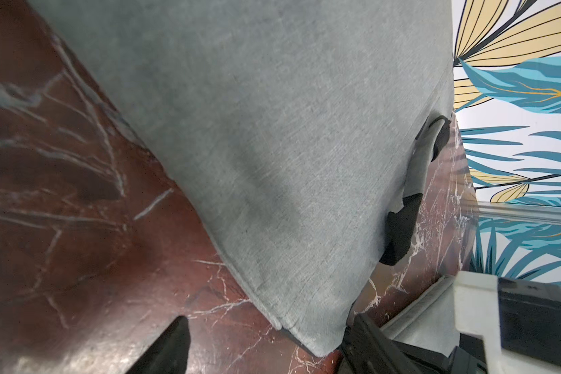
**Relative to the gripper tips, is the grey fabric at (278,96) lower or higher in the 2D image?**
higher

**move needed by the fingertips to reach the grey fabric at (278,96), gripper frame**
4 mm right, 78 mm up, 61 mm forward

